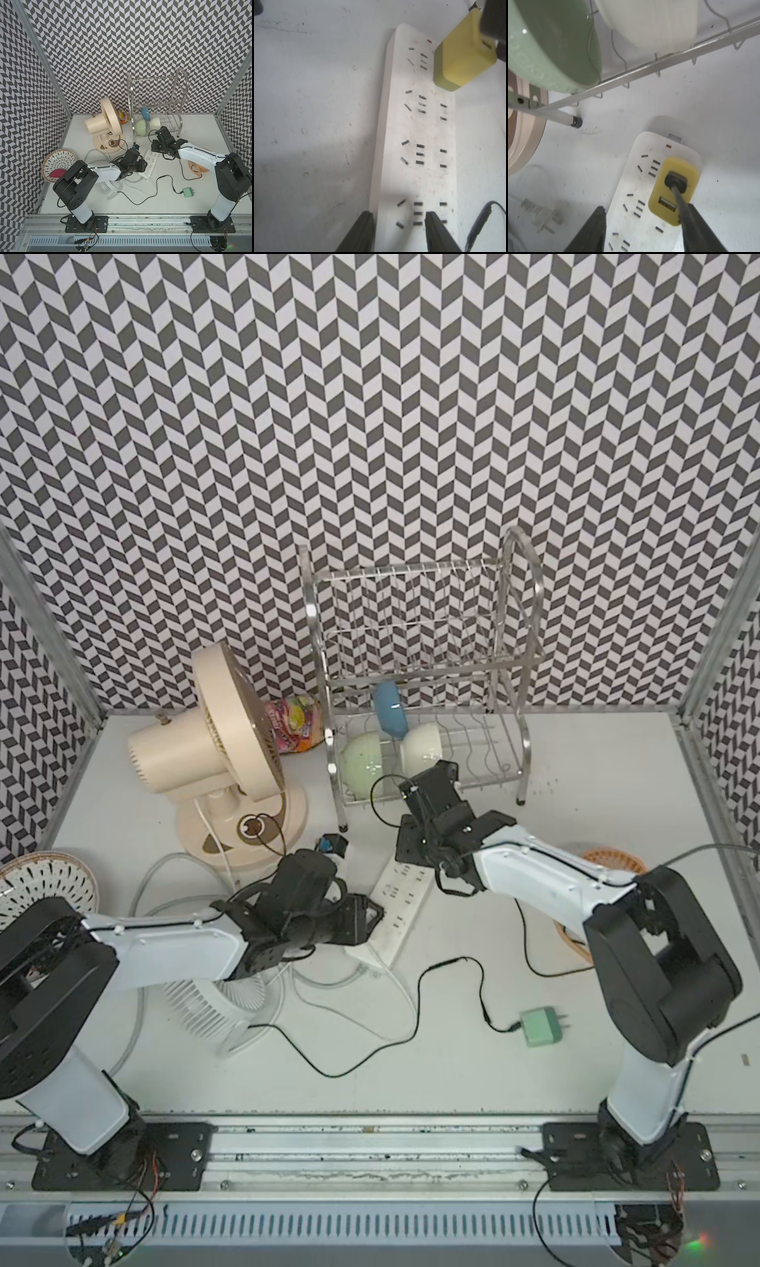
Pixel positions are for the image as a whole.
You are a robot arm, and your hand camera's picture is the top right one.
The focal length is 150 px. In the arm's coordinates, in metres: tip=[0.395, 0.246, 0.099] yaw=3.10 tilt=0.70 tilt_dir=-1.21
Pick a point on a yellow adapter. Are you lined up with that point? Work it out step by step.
Yellow adapter: at (673, 164)
Spot straight below the gripper: (649, 187)
Offset right in the image: about 0.025 m
Offset up in the image: about 0.024 m
Image right, in the arm's axes = (cos(yaw), sin(yaw)) = (cos(3.10), sin(3.10)) = (-0.999, 0.042)
Image up, in the arm's axes = (-sin(yaw), cos(yaw)) = (-0.042, -0.999)
Move = offset right * image right + offset up * image up = 0.025 * (-0.999, 0.042) + 0.024 * (-0.042, -0.999) = (-0.026, -0.023) m
Target = tip + move = (0.395, 0.246) + (-0.026, -0.023) = (0.369, 0.223) m
Distance to move = sqrt((-0.026)^2 + (-0.023)^2) = 0.035 m
Lined up (within 0.02 m)? 0.035 >= 0.02, so no
